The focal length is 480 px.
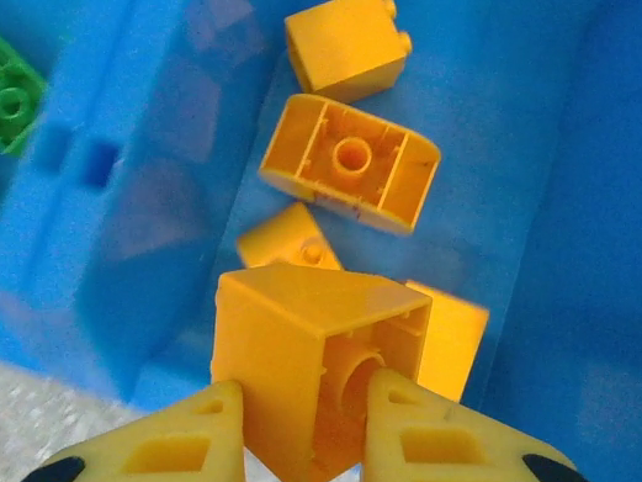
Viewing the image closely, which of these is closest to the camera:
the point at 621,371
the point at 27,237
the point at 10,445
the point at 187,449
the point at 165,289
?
the point at 187,449

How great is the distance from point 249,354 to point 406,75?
0.549 feet

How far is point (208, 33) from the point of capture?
124 mm

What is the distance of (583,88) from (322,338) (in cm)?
18.5

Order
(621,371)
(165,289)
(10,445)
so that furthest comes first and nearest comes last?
(10,445) → (165,289) → (621,371)

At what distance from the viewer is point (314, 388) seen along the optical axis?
0.079 meters

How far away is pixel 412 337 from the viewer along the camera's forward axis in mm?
99

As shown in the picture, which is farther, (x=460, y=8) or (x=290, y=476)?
(x=460, y=8)

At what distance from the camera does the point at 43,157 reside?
0.330 feet

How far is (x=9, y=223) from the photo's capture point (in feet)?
0.325

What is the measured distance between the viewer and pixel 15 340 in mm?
153

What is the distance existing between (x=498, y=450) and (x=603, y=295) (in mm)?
104

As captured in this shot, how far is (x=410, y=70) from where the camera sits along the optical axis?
21.6cm

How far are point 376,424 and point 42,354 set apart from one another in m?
0.096

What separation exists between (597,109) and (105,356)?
19.3 cm

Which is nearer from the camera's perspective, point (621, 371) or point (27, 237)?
point (27, 237)

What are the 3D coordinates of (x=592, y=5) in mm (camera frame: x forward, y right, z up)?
(215, 121, 105)

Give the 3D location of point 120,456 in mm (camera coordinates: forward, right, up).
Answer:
(64, -27, -29)

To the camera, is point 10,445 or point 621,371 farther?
point 10,445

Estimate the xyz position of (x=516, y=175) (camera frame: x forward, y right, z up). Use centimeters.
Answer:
(21.3, 8.5, 2.9)

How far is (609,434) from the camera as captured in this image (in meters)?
0.130

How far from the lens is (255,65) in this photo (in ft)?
0.587

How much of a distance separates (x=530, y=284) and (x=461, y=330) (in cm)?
4.2
